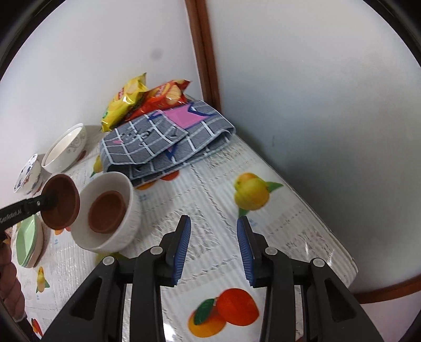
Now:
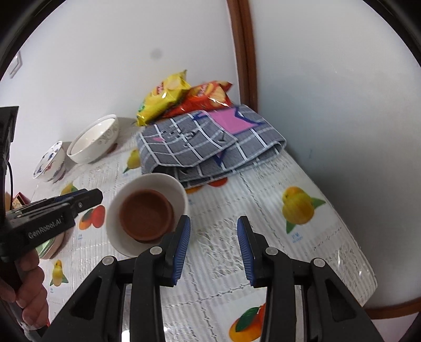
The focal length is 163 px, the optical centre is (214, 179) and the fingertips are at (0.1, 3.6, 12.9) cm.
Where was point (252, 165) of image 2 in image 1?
[202, 156]
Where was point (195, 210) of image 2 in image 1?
[149, 205]
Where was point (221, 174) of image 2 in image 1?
[172, 167]
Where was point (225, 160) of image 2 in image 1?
[176, 154]
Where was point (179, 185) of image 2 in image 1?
[128, 181]
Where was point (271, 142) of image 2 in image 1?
[218, 131]
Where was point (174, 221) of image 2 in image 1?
[126, 217]
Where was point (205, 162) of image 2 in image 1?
[157, 158]
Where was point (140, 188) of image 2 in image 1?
[95, 188]
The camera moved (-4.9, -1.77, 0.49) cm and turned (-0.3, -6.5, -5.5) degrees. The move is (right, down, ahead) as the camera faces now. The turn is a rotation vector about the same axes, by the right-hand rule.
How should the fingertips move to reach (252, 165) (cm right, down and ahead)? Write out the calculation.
Same point in image 1: (202, 156)
Lens distortion: small
Without the rotation = (202, 156) rotated by (0.3, 6.5, 5.5) degrees = (223, 155)
Shift in x = 223 - 252 = -29 px
Pixels from centre = 223 - 214 = 9 px
Depth = (focal length × move right - pixels from centre × move ahead) / shift = (163 × (-4.9) - 9 × 0.49) / (-29) = (-798.7 - 4.41) / (-29) = -803.11 / (-29) = 27.7 cm
Right of the camera ≈ 6.7 cm
Down from the camera ≈ -2.4 cm
Offset = (right, down, depth) - fingertips = (6.7, -2.4, 27.7) - (0.1, 3.6, 12.9) = (6.6, -6.0, 14.8) cm
If I closed now, would that point be between the fingertips? no
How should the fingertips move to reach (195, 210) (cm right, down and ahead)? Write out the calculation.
Same point in image 1: (149, 205)
Lens distortion: too large to triangulate
Depth by eye ≈ 24.5 cm
Right of the camera ≈ -2.8 cm
Down from the camera ≈ 4.8 cm
Offset = (right, down, depth) - fingertips = (-2.8, 4.8, 24.5) - (0.1, 3.6, 12.9) = (-2.9, 1.2, 11.6) cm
If I closed now, would that point be between the fingertips? no
